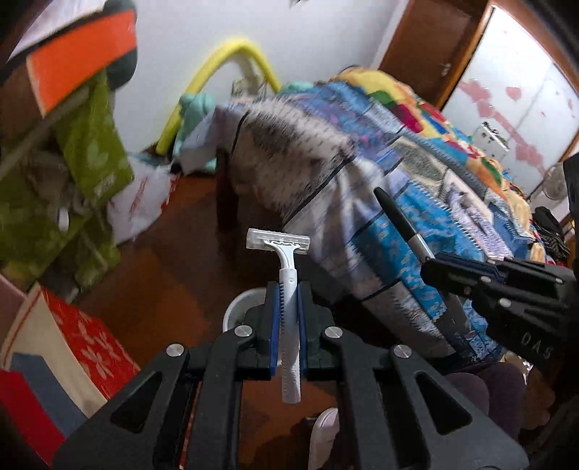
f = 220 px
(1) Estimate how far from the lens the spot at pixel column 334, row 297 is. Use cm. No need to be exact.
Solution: 70
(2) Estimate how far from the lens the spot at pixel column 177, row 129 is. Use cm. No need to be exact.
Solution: 83
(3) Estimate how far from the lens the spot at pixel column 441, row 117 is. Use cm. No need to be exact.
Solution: 87
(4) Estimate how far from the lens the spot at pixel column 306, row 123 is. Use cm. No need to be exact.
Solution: 37
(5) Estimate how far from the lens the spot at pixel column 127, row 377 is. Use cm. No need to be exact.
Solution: 32
